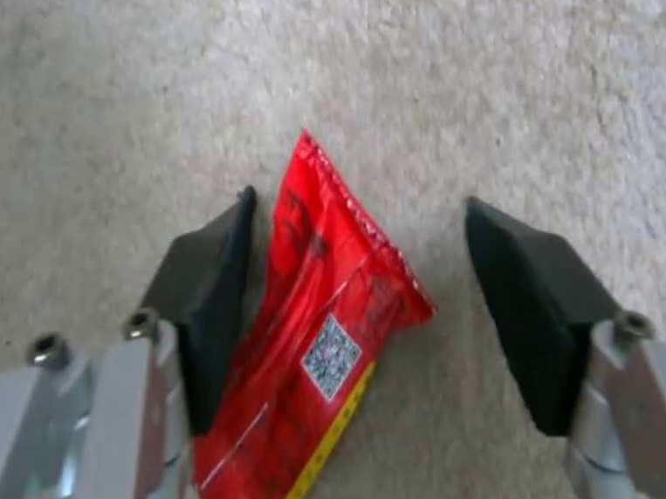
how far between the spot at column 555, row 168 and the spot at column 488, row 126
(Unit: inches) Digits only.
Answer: 0.9
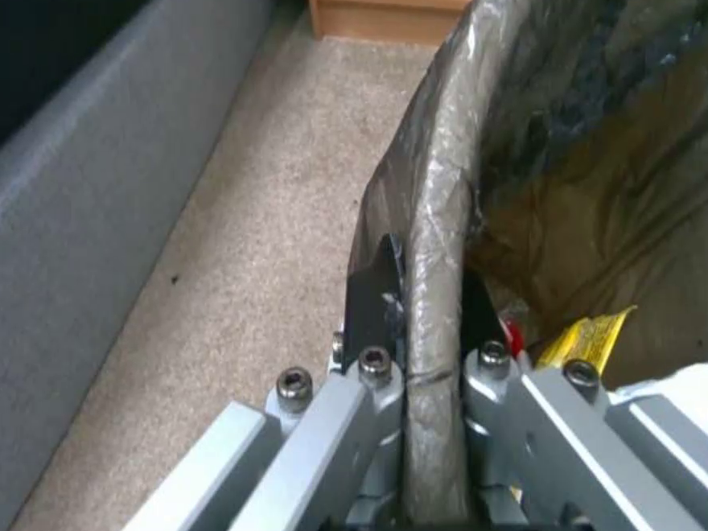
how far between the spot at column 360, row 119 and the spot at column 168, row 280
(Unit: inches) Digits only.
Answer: 12.5
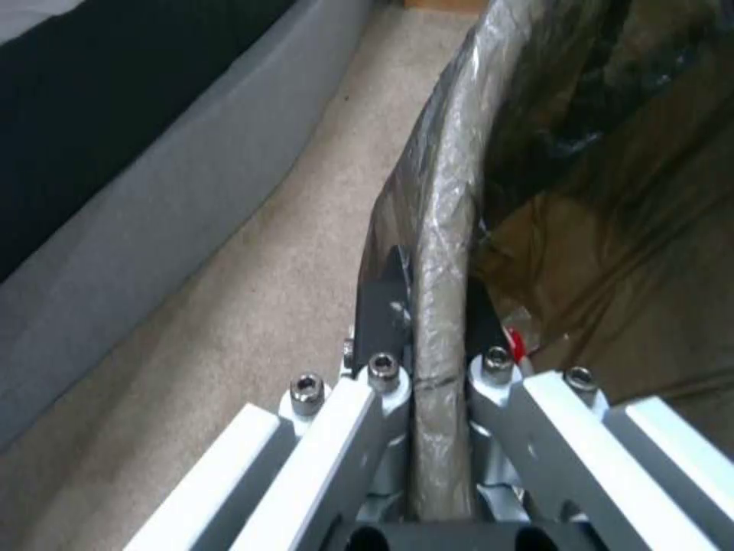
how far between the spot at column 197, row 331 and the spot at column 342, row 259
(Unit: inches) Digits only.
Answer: 8.8
